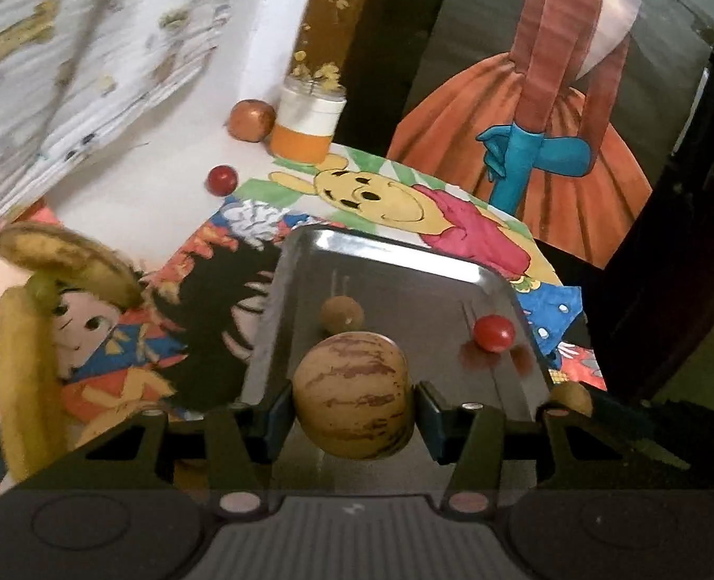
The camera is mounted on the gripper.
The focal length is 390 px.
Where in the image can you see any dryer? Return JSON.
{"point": null}
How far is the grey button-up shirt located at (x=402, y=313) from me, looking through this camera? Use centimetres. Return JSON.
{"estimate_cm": null}
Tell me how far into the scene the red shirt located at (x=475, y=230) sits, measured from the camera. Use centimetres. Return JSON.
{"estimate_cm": 47.4}
